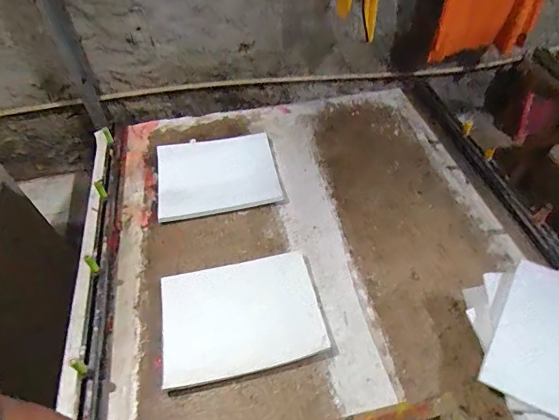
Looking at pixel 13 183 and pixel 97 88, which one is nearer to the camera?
pixel 13 183

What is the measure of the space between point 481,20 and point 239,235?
1.462m

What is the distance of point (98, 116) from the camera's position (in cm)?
163.0

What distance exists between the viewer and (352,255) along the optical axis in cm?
75.7

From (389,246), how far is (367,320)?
6.56 inches

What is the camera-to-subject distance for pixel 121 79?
1.533m

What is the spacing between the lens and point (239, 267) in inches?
29.07

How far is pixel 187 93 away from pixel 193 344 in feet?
4.164

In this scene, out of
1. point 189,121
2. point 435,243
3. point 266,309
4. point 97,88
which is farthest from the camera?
point 97,88

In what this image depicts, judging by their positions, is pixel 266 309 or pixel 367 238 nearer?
pixel 266 309

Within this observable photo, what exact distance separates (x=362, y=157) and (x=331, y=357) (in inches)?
19.14

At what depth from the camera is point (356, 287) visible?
714mm

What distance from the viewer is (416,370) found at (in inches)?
24.35

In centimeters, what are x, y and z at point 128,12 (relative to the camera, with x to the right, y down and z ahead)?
(-53.1, -69.7, 137.8)

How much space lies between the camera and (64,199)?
1728 millimetres

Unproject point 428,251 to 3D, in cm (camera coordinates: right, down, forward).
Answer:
(28.7, 8.0, 75.3)

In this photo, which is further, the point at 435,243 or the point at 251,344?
the point at 435,243

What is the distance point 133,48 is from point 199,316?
3.934ft

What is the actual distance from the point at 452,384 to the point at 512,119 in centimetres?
176.5

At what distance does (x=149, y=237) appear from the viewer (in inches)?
31.11

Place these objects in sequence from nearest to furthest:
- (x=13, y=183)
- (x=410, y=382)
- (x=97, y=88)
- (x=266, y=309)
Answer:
1. (x=410, y=382)
2. (x=266, y=309)
3. (x=13, y=183)
4. (x=97, y=88)

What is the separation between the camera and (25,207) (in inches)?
48.70

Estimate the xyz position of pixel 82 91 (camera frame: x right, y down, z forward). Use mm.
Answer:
(-774, -464, 1538)
